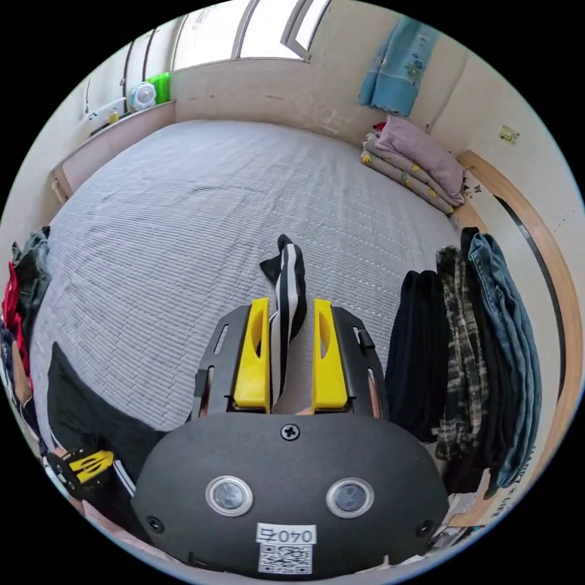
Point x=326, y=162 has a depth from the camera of 64.3 cm.
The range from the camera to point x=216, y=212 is 38.7 cm.
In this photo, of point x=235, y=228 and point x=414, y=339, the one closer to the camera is point x=414, y=339.
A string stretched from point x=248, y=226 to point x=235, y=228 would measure 3.2 cm.
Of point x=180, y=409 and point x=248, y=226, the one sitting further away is point x=248, y=226.
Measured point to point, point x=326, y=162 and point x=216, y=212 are 60.5 cm apart.
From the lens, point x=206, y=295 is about 29.8 cm away.
